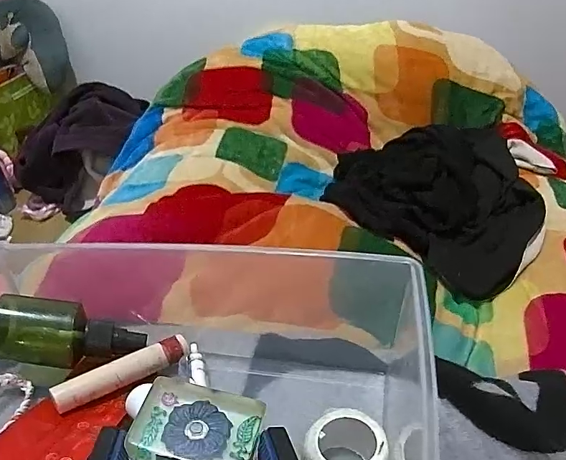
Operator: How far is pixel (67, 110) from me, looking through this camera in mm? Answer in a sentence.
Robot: Along the camera's viewing axis, pixel (67, 110) is 969 millimeters out.
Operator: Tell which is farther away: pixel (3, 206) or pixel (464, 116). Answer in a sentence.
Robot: Of pixel (3, 206) and pixel (464, 116), the more distant from the viewpoint is pixel (3, 206).
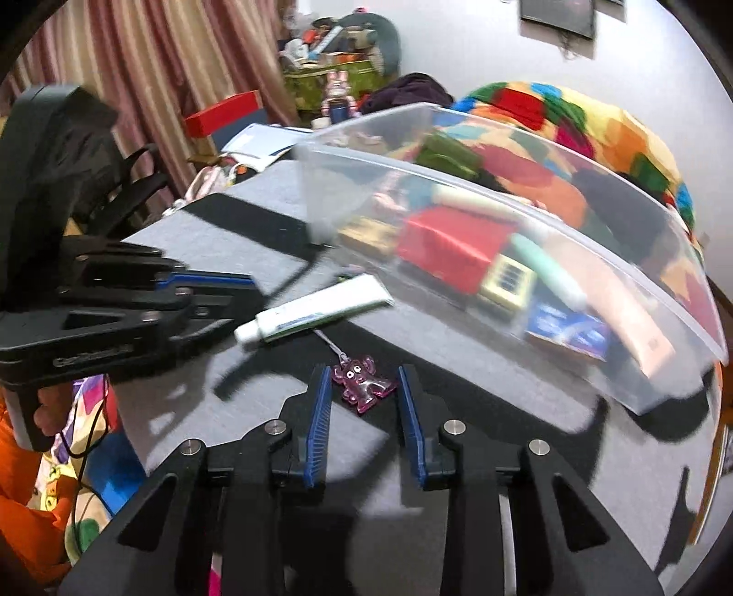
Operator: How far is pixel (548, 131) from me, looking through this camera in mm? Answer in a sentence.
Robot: Along the camera's viewing axis, pixel (548, 131) is 490 millimeters out.
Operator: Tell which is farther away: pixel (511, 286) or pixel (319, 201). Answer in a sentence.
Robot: Of pixel (511, 286) and pixel (319, 201), the more distant from the viewpoint is pixel (319, 201).
